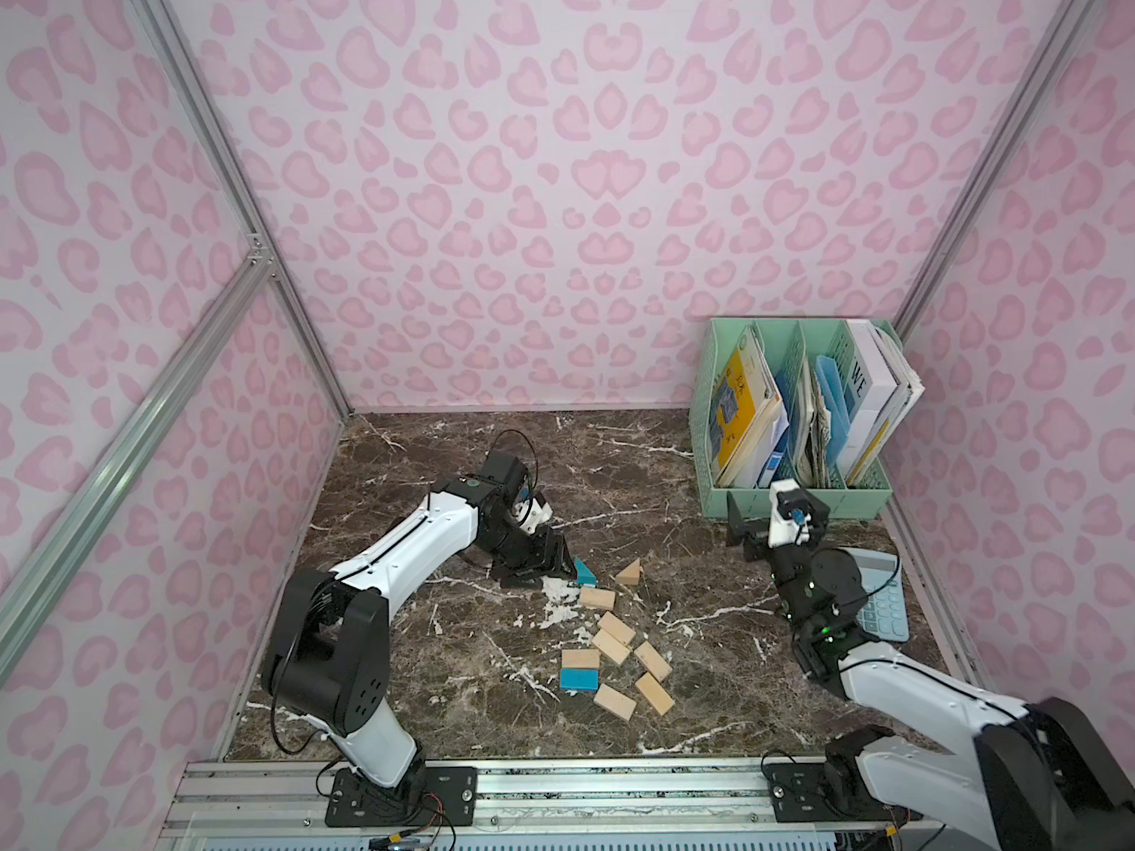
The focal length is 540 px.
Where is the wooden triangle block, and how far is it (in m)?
(629, 576), 0.955 m
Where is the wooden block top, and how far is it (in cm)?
(589, 597), 93.4 cm
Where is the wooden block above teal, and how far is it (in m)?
(571, 659), 0.865 m
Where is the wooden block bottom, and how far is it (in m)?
(614, 701), 0.827 m
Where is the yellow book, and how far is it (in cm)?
(744, 394), 98.6 cm
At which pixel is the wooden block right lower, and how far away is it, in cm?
(647, 684), 83.9 cm
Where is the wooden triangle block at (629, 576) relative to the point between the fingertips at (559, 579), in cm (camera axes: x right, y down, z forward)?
12.1, 2.0, 10.6
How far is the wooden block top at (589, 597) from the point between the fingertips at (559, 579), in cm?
11.2
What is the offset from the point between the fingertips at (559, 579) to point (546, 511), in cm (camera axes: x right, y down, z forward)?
-2.1, -10.7, 1.0
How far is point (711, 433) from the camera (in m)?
1.130
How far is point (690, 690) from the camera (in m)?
0.844
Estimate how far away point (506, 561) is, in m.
0.757
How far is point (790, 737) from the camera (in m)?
0.799
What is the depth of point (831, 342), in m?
1.033
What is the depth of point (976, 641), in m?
0.932
